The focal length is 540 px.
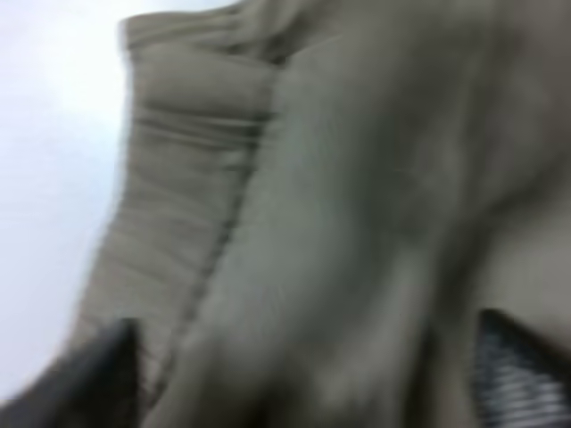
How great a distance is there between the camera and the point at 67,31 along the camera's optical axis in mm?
213

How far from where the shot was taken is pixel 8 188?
218 millimetres

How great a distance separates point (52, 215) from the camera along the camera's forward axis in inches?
8.52

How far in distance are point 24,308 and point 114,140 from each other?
77 millimetres

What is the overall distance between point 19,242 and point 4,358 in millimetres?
49

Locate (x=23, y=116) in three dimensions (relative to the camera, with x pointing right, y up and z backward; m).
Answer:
(-0.104, 0.039, -0.216)

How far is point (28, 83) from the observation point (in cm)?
21.5

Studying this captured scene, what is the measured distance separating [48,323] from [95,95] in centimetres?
9.2

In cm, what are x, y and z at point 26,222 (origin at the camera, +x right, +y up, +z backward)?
(-10.4, -0.3, -21.8)

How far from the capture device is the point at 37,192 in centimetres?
21.7

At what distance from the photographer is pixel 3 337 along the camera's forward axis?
222 millimetres

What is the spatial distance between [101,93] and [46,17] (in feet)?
0.120

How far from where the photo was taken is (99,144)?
0.698 feet

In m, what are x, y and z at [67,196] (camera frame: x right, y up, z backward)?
(-0.086, 0.007, -0.215)

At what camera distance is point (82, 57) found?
0.697ft

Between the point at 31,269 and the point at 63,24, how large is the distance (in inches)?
3.82

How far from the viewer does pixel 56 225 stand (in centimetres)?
21.6

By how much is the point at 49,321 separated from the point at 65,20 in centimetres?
11.8
